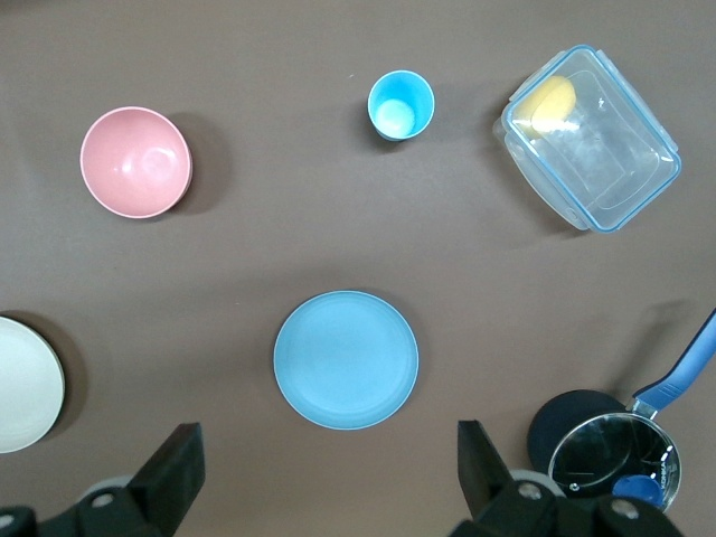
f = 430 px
Question: the blue plate at column 347, row 347, width
Answer: 200 mm.

